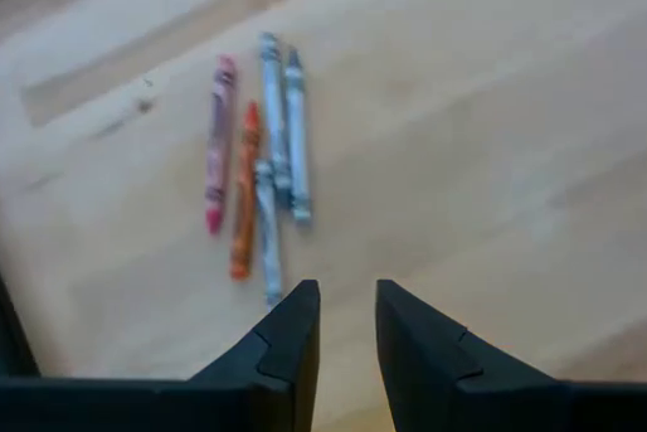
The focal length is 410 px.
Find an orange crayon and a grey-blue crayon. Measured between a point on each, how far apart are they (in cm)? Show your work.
Orange crayon: at (244, 208), depth: about 20.7 cm
Grey-blue crayon: at (270, 45), depth: about 21.0 cm
Offset across the image: about 8.5 cm
Depth offset = 21.0 - 20.7 = 0.3 cm
Distance = sqrt(offset across the image^2 + depth offset^2) = sqrt(8.5^2 + 0.3^2) = 8.5 cm
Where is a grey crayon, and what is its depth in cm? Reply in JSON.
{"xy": [264, 183], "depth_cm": 20.7}
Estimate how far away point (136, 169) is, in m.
0.220
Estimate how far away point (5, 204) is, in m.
0.227
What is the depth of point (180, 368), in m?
0.214
